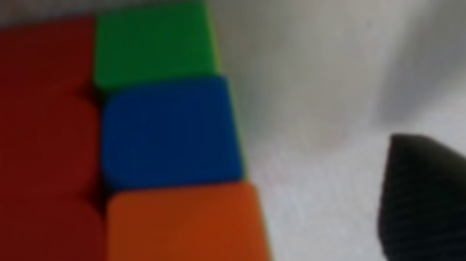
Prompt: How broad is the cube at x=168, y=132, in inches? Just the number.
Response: 0.7

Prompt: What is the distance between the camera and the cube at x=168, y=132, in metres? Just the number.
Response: 0.093

